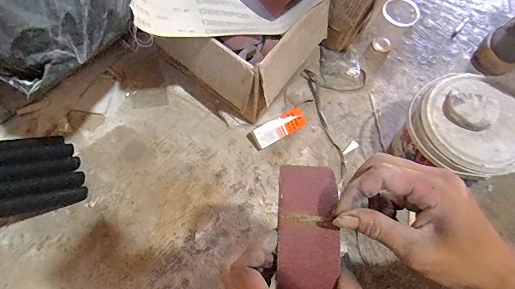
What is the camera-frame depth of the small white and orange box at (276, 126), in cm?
63.6
